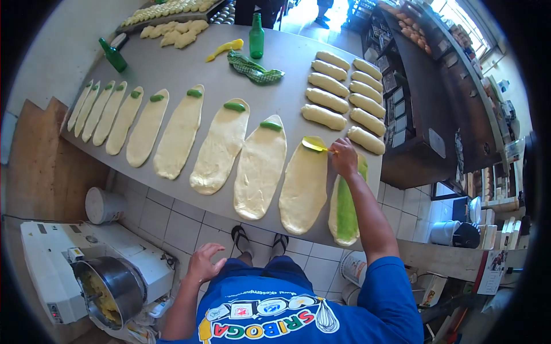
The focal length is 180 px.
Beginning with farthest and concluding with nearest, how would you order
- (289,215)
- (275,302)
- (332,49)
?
(332,49)
(289,215)
(275,302)

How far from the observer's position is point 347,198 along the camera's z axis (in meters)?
0.541

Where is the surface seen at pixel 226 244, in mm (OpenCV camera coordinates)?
(-332, 554, 1326)

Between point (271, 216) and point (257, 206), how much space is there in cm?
5.3

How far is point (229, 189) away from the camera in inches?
20.67

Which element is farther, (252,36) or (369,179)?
(252,36)

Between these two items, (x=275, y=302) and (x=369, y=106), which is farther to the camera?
(x=369, y=106)

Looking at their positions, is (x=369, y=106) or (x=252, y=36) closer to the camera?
(x=369, y=106)

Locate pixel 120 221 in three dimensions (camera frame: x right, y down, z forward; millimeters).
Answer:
(-1554, 484, 1329)

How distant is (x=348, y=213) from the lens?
539mm

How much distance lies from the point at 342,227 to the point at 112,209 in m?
2.059

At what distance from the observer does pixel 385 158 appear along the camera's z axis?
1.184 metres

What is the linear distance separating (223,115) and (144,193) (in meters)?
1.400

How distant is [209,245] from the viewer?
456 millimetres

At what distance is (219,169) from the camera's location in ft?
1.746

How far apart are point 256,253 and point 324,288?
2.452 ft

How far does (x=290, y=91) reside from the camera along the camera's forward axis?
61.8cm

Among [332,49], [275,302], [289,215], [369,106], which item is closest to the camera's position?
[275,302]

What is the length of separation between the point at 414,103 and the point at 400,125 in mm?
251

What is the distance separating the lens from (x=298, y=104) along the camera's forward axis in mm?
608

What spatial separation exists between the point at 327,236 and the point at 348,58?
83.0cm

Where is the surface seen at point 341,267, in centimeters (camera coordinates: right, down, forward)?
(64.7, 81.0, 130.8)

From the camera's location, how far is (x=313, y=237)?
525 millimetres
